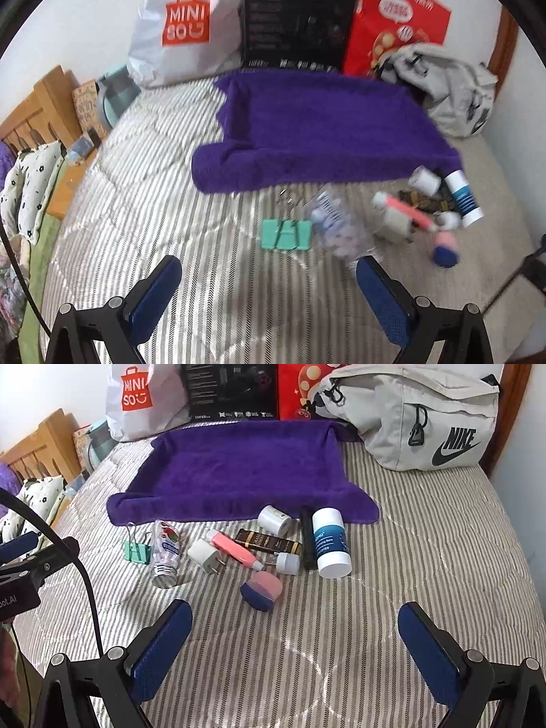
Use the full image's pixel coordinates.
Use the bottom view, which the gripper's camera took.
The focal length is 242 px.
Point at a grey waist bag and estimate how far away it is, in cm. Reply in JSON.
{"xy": [412, 414], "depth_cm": 29.9}
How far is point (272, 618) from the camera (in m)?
0.232
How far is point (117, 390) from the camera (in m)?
0.369
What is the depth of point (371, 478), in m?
0.369
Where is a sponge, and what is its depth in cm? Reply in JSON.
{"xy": [261, 589], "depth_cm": 23.4}
